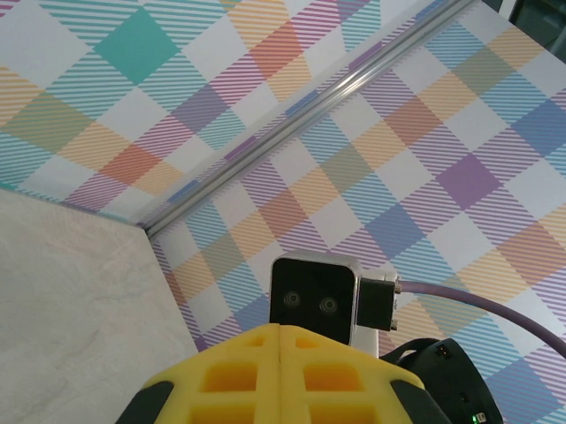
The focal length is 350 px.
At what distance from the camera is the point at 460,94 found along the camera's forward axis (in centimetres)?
73.7

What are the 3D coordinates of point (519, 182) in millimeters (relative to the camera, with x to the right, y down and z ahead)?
(468, -60, 665)

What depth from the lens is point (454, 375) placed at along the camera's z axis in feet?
0.680

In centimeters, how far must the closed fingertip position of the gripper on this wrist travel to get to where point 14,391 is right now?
42.6

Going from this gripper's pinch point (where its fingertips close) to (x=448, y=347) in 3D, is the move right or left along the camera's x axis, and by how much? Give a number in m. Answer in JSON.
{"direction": "right", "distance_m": 0.111}

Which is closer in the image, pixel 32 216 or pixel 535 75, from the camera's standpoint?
pixel 32 216

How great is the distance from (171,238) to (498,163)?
751mm

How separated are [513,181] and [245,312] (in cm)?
61.2

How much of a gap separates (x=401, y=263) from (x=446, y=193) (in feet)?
0.559

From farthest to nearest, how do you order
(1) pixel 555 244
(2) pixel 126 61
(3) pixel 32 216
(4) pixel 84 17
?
(1) pixel 555 244 → (3) pixel 32 216 → (2) pixel 126 61 → (4) pixel 84 17

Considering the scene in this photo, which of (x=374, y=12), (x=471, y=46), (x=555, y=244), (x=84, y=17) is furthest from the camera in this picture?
(x=471, y=46)

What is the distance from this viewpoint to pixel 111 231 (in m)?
0.706

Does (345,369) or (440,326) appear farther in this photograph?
(440,326)

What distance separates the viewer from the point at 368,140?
2.554 feet

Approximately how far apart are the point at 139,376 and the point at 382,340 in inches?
17.47

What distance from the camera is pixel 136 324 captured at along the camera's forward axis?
600 mm

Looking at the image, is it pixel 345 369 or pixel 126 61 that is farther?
pixel 126 61

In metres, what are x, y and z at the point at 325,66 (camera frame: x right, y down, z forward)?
(0.101, -0.314, 0.741)

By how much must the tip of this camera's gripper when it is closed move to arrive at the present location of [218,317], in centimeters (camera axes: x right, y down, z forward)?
(-13.5, 20.3, 69.8)

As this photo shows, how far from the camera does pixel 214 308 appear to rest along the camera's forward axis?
800 millimetres

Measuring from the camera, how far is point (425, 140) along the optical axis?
738mm

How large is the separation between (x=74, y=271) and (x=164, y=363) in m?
0.216

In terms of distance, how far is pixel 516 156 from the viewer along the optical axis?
26.64 inches

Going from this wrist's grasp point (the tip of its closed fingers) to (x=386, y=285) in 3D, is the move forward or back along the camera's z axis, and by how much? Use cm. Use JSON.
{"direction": "forward", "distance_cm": 6.9}

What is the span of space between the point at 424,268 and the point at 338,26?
500 mm

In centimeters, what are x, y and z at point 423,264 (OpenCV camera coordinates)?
(28.9, 10.2, 68.7)

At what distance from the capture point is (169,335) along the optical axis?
2.174 ft
